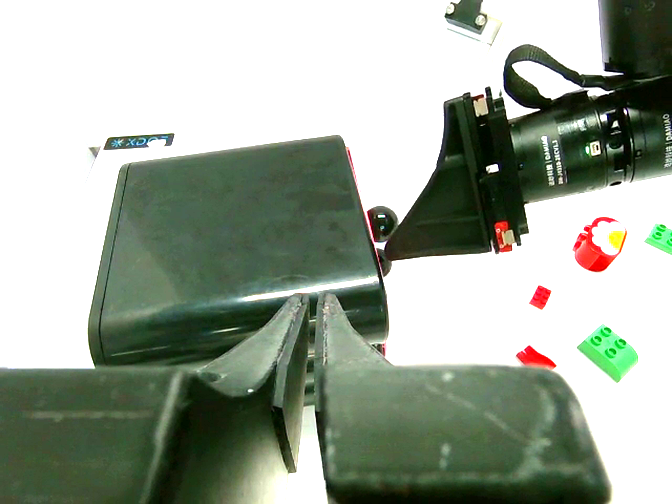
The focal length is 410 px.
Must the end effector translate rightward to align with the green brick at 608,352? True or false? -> true
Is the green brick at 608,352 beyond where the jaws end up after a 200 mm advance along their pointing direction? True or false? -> false
